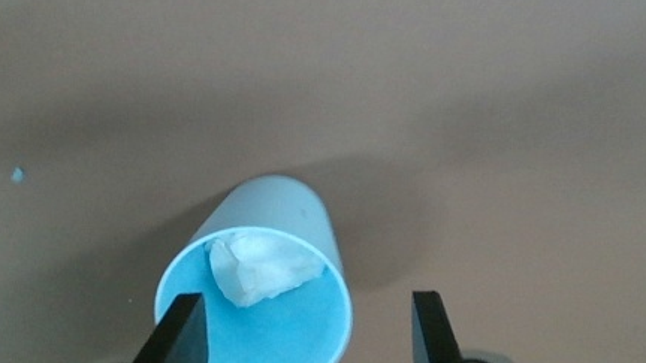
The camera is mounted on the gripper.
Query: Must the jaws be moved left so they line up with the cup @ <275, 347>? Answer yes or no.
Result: yes
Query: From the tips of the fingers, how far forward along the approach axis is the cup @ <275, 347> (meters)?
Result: 0.061 m
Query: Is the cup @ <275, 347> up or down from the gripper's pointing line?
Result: down
